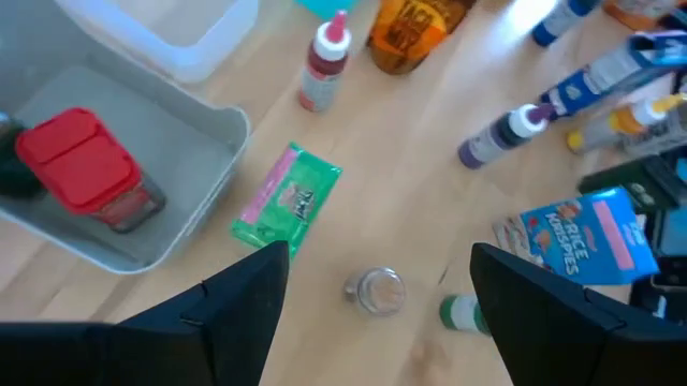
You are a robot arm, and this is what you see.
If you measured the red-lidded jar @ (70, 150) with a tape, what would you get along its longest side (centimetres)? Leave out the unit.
9.1
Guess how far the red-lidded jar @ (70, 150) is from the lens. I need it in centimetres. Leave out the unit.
22.0
